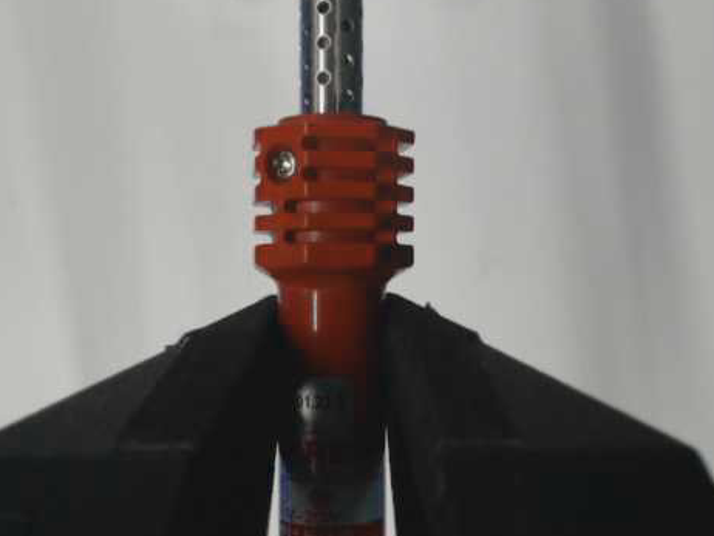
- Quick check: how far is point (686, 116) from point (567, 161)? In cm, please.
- 3.5 centimetres or so.
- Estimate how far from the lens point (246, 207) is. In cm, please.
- Roughly 26.8 centimetres.
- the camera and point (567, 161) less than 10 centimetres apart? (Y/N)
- N
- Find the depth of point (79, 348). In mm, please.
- Looks like 267 millimetres.
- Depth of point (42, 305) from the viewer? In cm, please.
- Around 26.6 centimetres.
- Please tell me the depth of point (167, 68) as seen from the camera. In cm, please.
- Around 26.5 centimetres.
